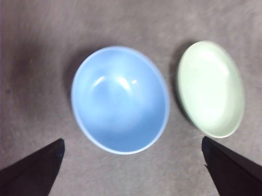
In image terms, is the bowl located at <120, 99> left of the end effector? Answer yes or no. yes
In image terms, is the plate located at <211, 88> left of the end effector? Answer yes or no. no
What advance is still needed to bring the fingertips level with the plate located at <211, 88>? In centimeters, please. about 28.4 cm
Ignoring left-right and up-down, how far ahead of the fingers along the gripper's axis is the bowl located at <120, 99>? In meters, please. about 0.162 m
